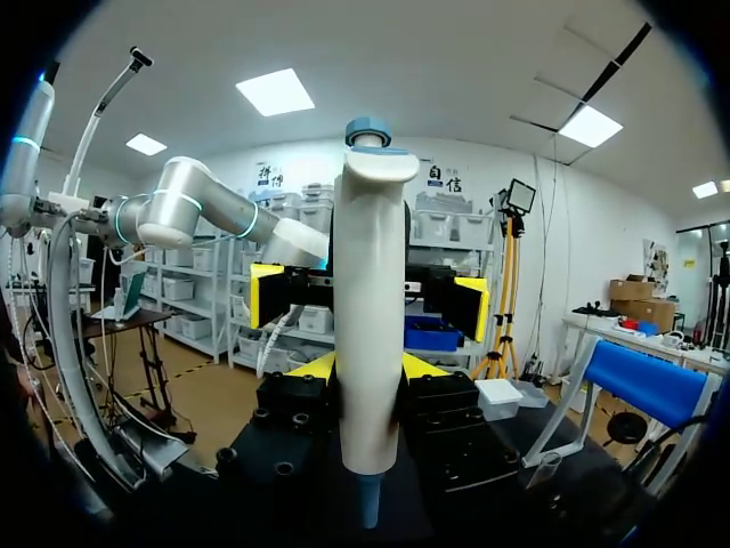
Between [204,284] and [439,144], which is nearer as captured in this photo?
[439,144]

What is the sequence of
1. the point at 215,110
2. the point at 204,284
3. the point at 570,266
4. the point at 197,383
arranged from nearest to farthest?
the point at 197,383, the point at 215,110, the point at 570,266, the point at 204,284

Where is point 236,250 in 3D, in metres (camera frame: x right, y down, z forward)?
(-1.449, -0.181, 2.329)

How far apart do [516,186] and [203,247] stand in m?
3.48

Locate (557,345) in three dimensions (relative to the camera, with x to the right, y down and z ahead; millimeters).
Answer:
(2217, 925, 2098)

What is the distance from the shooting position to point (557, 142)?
176.2 cm

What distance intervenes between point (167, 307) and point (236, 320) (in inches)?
63.42

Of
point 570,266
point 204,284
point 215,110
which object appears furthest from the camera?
point 204,284

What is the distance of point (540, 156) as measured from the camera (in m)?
2.17

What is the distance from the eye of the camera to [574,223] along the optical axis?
2103 millimetres

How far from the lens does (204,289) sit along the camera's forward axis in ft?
8.58

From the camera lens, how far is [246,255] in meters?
2.07

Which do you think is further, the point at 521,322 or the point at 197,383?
the point at 521,322

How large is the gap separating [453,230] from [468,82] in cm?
125.8

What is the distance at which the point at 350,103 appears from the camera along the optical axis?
187.3cm

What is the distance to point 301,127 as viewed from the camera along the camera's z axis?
229.3 centimetres

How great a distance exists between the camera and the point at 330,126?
7.491 ft

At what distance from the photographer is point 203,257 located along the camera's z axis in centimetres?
205.3

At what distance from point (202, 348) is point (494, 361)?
285.3 cm

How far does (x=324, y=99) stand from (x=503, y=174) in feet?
6.63

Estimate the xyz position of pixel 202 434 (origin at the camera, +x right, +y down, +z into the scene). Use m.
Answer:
(-1.063, 1.060, 0.960)

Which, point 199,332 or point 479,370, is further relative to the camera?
point 199,332

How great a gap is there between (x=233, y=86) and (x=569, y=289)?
4.09 metres
